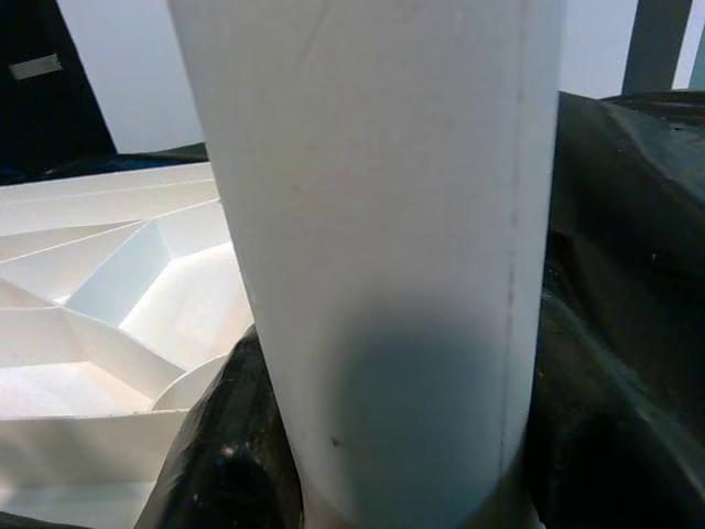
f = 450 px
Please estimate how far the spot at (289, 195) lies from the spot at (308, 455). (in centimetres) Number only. 4
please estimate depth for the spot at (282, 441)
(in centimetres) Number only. 6
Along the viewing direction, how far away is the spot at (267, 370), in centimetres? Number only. 7
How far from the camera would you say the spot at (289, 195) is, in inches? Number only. 2
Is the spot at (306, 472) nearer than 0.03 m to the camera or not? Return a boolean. False
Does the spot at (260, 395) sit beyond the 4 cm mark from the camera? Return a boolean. True
